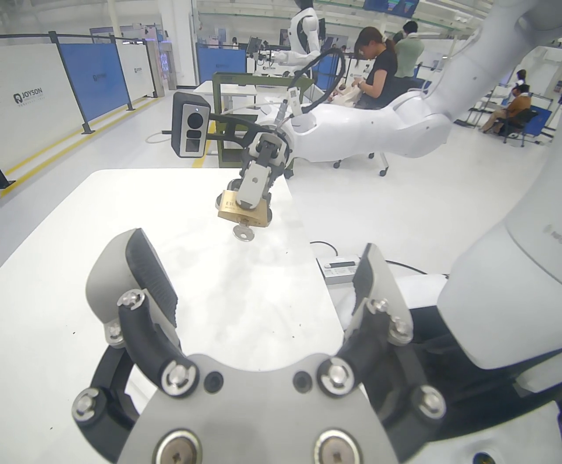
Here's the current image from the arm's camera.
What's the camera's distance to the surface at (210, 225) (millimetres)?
466mm
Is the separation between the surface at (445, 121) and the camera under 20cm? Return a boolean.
false
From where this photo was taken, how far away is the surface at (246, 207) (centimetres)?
18.9cm
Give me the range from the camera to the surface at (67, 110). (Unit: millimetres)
2291mm
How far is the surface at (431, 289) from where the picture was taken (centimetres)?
66.2cm
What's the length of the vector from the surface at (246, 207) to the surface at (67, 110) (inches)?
136.2in
